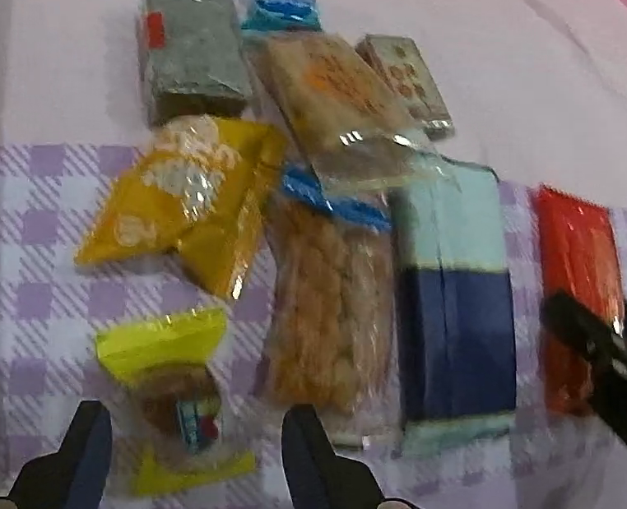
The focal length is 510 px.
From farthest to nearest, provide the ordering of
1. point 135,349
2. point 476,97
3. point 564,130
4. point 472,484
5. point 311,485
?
point 564,130 > point 476,97 > point 472,484 > point 135,349 > point 311,485

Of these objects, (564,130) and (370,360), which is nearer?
(370,360)

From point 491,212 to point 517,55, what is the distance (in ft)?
0.429

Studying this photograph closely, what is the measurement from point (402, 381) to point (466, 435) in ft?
0.117

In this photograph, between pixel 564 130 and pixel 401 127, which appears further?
pixel 564 130

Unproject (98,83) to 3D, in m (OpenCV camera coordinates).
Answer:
(-0.081, -0.068, 0.177)

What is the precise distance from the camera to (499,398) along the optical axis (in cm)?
19.0

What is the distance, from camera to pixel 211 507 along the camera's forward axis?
0.153 m

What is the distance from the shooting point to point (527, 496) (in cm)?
20.1

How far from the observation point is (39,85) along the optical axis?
167mm

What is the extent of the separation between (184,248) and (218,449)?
0.064 metres

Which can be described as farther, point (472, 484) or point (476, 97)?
point (476, 97)

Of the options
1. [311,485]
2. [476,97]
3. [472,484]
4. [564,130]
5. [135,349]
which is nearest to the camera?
[311,485]

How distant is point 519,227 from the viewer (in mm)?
234

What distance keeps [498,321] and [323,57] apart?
0.123 metres

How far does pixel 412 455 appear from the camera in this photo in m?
0.185

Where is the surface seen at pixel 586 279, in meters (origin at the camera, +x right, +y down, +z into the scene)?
(0.136, 0.010, 0.223)

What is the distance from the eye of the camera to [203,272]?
162mm

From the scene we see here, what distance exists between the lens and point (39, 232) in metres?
0.154

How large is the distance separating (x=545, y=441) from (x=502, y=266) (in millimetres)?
86

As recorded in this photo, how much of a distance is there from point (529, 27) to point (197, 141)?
263 mm

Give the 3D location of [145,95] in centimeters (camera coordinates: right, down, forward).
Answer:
(-6.2, -6.2, 18.1)

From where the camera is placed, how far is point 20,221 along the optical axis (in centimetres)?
15.2
